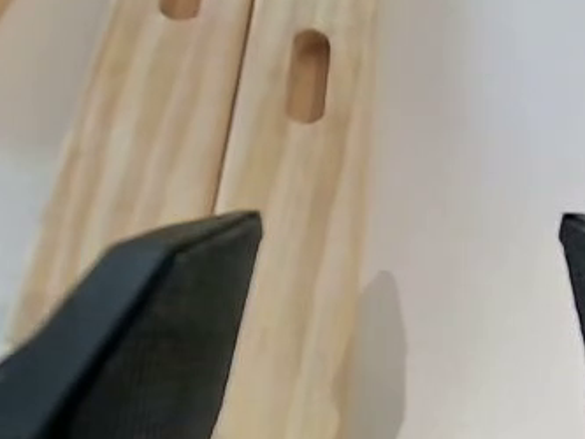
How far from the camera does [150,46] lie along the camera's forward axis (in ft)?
0.482

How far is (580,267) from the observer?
8.5 centimetres

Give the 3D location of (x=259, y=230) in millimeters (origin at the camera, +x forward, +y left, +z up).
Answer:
(102, 6, -2)

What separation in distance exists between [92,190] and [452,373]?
0.098m

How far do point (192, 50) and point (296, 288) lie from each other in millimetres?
69

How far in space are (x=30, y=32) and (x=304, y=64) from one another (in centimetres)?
7.9

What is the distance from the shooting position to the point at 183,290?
7.5cm

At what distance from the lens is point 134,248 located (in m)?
0.076

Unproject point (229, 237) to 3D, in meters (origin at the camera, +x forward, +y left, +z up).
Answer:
(0.089, 0.010, -0.003)

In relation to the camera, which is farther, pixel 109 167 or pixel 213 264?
pixel 109 167

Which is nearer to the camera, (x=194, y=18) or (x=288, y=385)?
(x=288, y=385)

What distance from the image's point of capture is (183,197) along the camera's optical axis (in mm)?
132

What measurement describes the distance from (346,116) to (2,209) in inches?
3.50

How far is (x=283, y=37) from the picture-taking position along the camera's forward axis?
14.8 centimetres

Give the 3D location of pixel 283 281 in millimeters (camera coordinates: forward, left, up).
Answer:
(125, 2, -14)

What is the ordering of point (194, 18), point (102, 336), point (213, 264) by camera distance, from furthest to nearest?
point (194, 18), point (213, 264), point (102, 336)

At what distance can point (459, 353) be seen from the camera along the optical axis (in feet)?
0.442

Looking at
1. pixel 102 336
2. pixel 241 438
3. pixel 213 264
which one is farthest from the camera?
pixel 241 438

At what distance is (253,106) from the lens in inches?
5.55

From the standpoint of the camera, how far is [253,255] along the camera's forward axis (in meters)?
0.101

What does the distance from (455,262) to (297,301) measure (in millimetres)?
49

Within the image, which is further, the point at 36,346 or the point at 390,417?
the point at 390,417

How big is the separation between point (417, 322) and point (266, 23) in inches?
3.59
